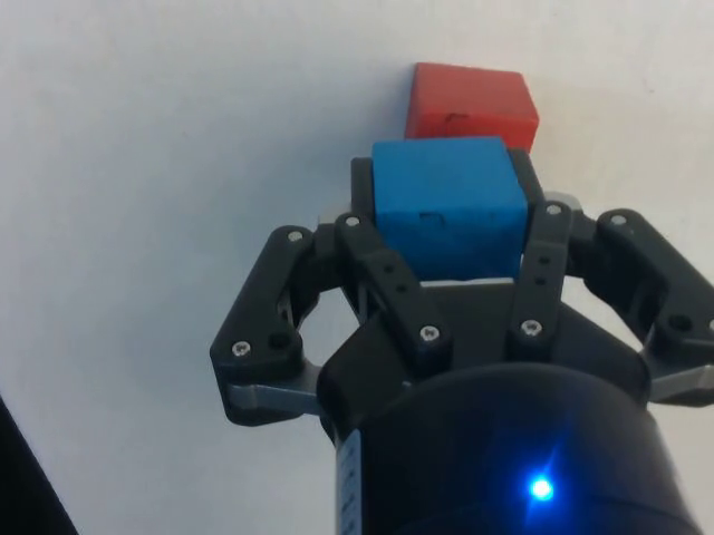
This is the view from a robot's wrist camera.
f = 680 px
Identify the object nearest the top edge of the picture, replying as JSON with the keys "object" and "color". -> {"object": "block", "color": "red"}
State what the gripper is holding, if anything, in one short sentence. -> The gripper is holding a blue block between its fingers.
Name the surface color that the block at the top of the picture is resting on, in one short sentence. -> The block is resting on a white surface.
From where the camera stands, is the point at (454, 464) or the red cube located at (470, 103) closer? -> point at (454, 464)
